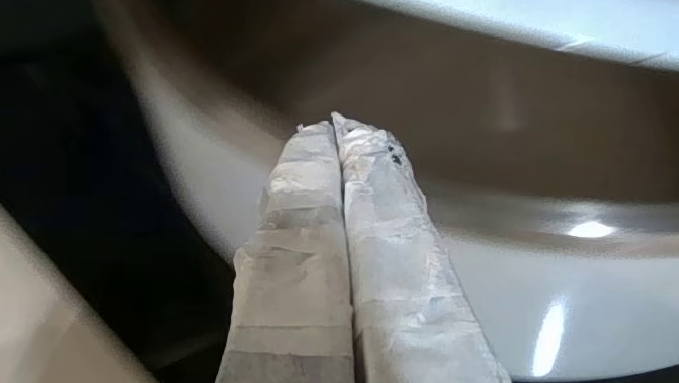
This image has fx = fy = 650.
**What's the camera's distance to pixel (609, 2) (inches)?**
4.4 inches

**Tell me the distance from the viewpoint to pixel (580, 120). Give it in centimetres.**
31.7 centimetres

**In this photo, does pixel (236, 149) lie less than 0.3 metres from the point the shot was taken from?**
yes

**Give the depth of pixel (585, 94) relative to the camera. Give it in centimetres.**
32.1 centimetres

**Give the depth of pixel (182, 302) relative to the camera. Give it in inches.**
9.8 inches

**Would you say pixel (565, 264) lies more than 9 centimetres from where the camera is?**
yes

